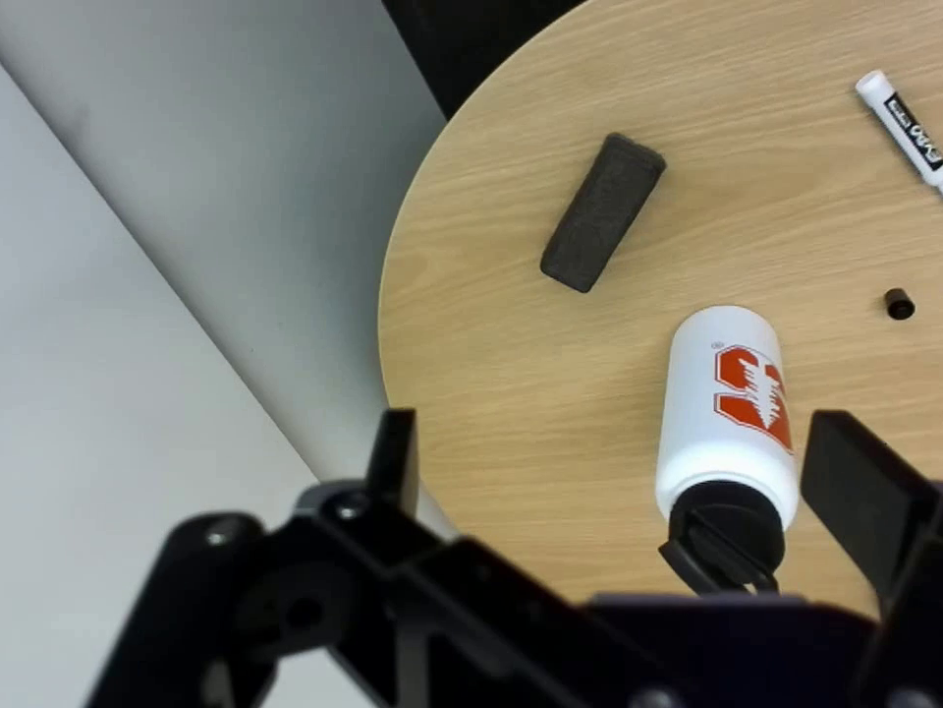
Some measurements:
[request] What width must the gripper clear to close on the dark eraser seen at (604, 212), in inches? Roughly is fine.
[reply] Roughly 2 in
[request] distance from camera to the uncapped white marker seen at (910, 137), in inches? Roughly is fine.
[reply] Roughly 20 in
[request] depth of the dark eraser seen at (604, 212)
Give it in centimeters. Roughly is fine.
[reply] Roughly 57 cm
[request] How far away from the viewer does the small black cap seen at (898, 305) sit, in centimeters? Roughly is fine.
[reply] Roughly 55 cm
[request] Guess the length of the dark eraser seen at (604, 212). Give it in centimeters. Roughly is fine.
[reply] Roughly 13 cm
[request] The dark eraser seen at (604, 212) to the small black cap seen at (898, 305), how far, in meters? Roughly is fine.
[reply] Roughly 0.24 m
